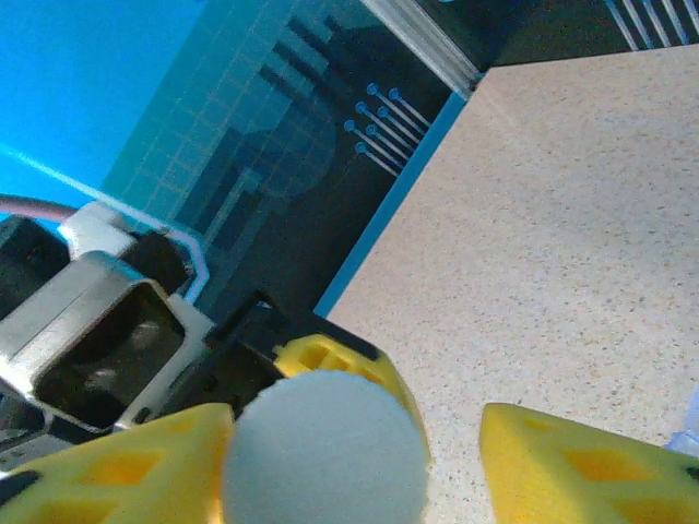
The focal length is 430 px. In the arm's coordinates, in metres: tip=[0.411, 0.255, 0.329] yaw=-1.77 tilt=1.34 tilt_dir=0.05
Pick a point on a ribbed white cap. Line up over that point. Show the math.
Ribbed white cap: at (322, 448)
Going straight down, the gripper lands at: (357, 425)
Error right in the picture ≈ -0.005 m
Error up in the picture ≈ -0.005 m
Picture right, in the arm's axes = (cos(yaw), sin(yaw)) = (cos(-1.77), sin(-1.77)) = (-0.198, -0.980)
Picture up, in the arm's axes = (-sin(yaw), cos(yaw)) = (0.980, -0.198)
Move = error right × picture right + error up × picture up = -0.005 × (-0.198, -0.980) + (-0.005) × (0.980, -0.198) = (-0.004, 0.006) m
Target = tip + move = (0.411, 0.255) + (-0.004, 0.006) = (0.407, 0.261) m
Distance to move = √((-0.004)² + 0.006²) = 0.007 m
Lined up before the move (within 0.02 m)? 0.007 < 0.02, so yes
